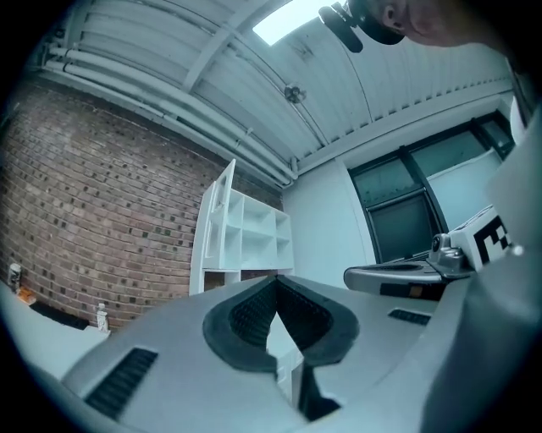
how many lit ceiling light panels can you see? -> There is one lit light panel on the ceiling.
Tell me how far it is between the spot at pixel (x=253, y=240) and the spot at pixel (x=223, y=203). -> About 77.0 centimeters.
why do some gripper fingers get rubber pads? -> Rubber pads add friction and give a little, so objects are less likely to slip or get damaged.
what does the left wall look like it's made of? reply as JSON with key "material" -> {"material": "brick"}
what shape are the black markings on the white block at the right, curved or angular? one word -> Angular
